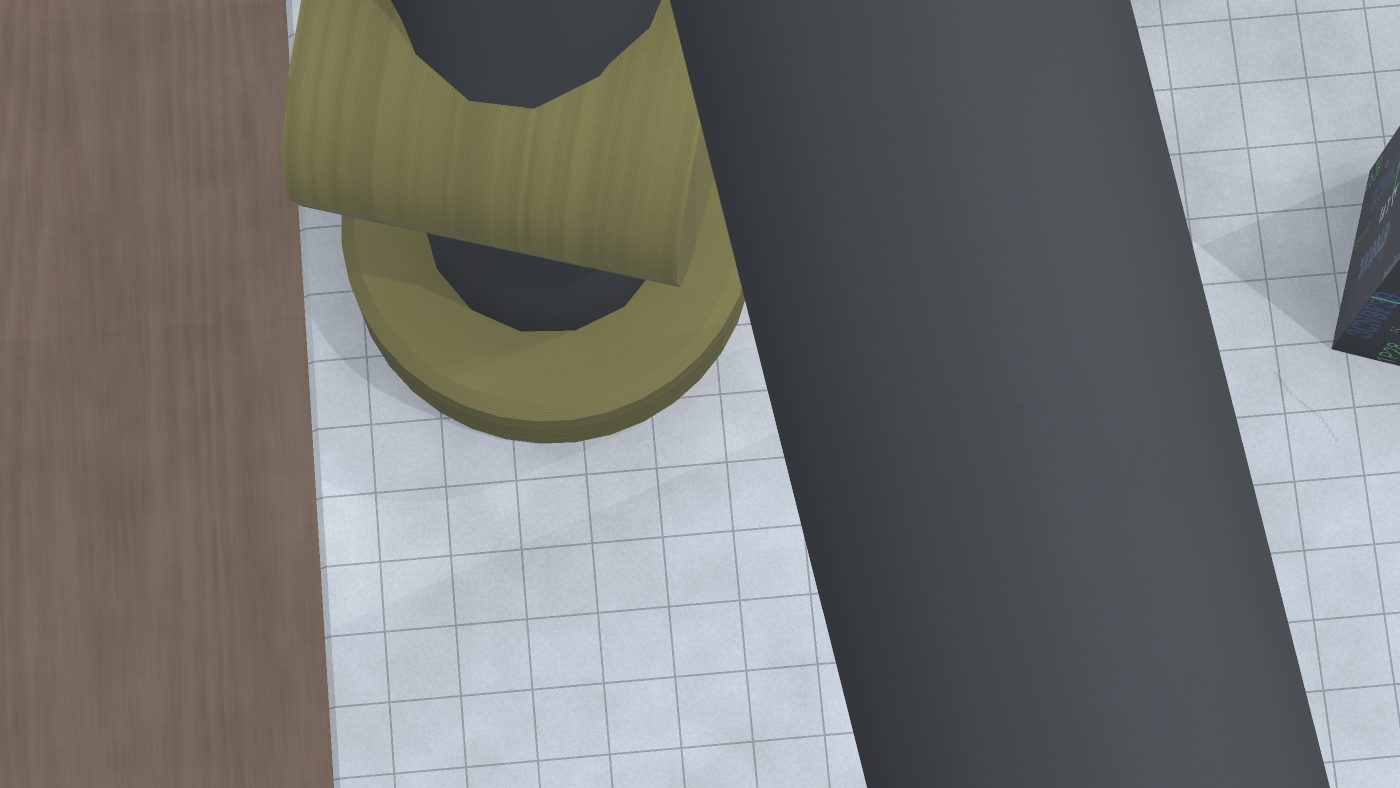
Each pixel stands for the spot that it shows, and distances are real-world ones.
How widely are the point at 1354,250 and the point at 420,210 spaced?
0.987 feet

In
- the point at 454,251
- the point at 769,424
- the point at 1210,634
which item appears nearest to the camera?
the point at 1210,634

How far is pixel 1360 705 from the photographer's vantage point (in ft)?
2.867

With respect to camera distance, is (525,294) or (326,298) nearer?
(525,294)

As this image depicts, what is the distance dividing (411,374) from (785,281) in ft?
1.385

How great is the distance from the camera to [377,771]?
869 mm

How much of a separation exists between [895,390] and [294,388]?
1.394 metres

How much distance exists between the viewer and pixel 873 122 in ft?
1.452

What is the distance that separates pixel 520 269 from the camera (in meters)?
0.805

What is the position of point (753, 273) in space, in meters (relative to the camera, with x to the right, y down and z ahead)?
(0.008, -0.018, 0.464)

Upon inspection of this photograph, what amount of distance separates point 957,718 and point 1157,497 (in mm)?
42

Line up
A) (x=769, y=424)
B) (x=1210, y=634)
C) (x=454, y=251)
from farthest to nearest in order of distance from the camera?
(x=769, y=424) → (x=454, y=251) → (x=1210, y=634)

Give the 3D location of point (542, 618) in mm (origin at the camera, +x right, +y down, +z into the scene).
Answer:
(-44, 63, 880)

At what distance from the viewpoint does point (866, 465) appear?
0.449m

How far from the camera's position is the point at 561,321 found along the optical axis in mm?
854

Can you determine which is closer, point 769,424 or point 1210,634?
point 1210,634

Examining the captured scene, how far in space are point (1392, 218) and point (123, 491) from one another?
1.092m

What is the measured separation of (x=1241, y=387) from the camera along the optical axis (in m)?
0.896

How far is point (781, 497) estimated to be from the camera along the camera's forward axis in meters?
0.888

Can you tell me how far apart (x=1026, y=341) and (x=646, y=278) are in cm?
32.3

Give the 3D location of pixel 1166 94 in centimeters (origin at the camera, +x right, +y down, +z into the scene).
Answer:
(13.7, -8.8, 91.8)

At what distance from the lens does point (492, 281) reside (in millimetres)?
824
